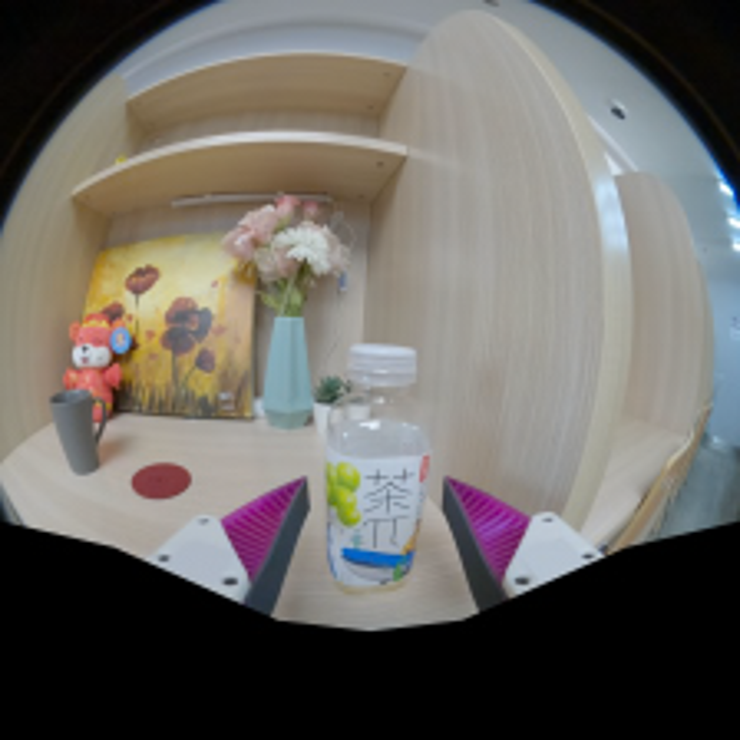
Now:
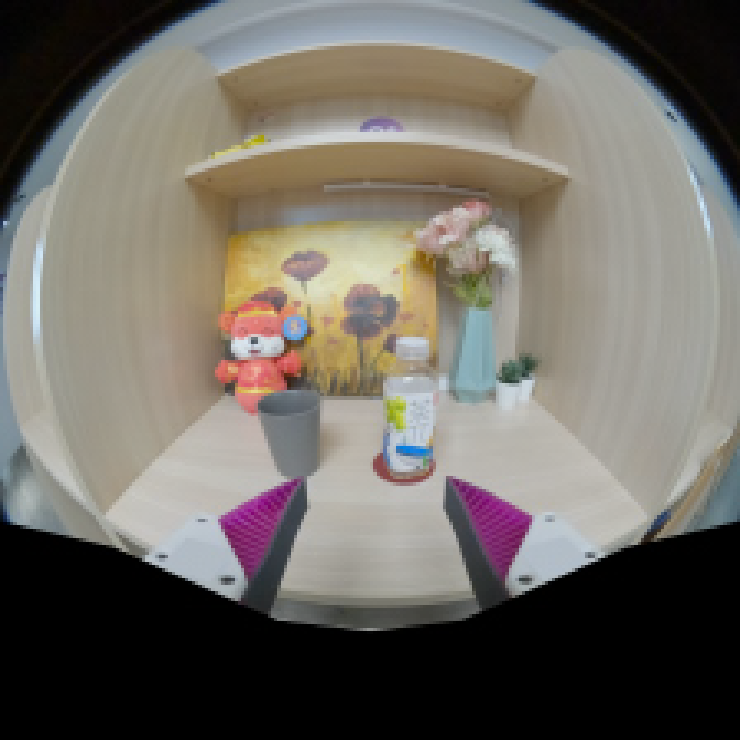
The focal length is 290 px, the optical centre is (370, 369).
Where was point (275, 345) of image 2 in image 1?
[101, 355]
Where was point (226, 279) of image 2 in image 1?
[88, 293]
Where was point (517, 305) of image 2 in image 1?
[360, 320]
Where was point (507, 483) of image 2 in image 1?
hidden
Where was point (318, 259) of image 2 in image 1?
[153, 273]
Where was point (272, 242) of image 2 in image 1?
[124, 258]
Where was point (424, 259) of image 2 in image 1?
[245, 269]
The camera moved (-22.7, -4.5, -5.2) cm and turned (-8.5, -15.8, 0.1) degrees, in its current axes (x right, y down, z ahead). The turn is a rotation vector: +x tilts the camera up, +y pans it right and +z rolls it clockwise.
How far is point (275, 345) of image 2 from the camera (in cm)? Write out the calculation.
Match in image 1: (101, 355)
Lens distortion: too large to triangulate
Depth by eye ≈ 54.4 cm
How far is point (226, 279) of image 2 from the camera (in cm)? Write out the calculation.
Match in image 1: (88, 293)
Lens distortion: too large to triangulate
Depth by eye ≈ 62.0 cm
